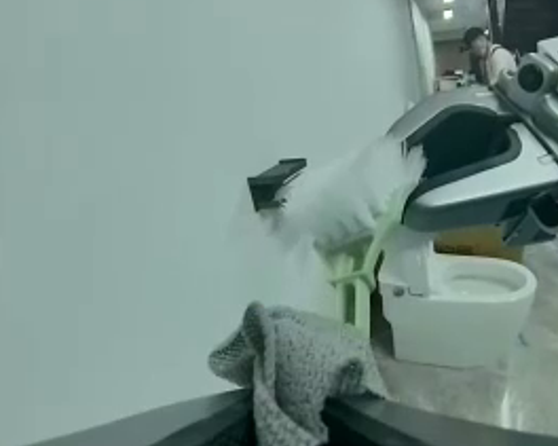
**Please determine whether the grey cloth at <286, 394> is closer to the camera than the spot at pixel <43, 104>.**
Yep.

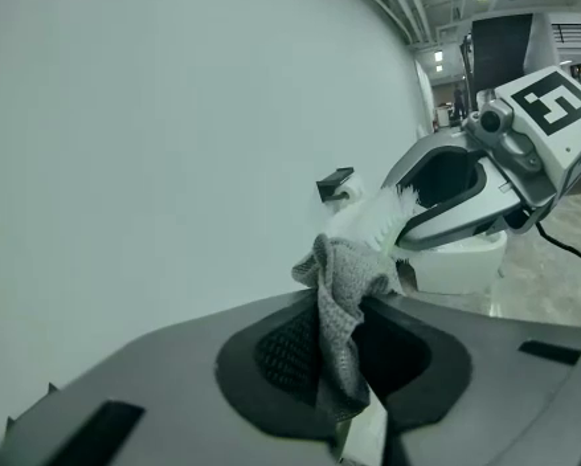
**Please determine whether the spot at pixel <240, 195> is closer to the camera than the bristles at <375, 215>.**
Nope.

